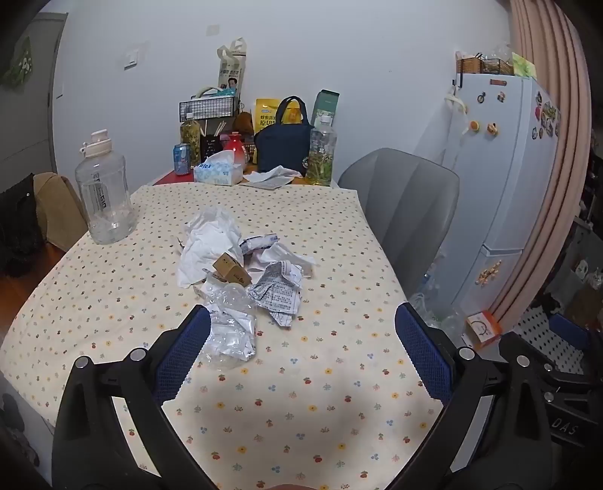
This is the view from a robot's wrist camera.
Prompt: Of point <133, 181> and point <205, 76>, which is a longer way from the camera? Reply in plain English.
Response: Ranking point <133, 181> and point <205, 76> by depth, the farther comes out as point <133, 181>.

Prompt: How far away from the viewer does point <297, 216> sit, in m? Reply in plain English.
Response: Looking through the camera, point <297, 216> is about 0.530 metres away.

Prompt: What's the depth of point <360, 133> in this frame, in m? Reply in plain English.
Response: The depth of point <360, 133> is 1.057 metres.

Prompt: I need to know which is nearer the camera, point <353, 155> or point <225, 410>. Reply in plain English.
Response: Of the two, point <353, 155> and point <225, 410>, the one nearest the camera is point <225, 410>.

Prompt: At what distance from the camera does point <464, 157> appear, in m? Reply in plain English.
Response: From where the picture was taken, point <464, 157> is about 0.932 metres away.

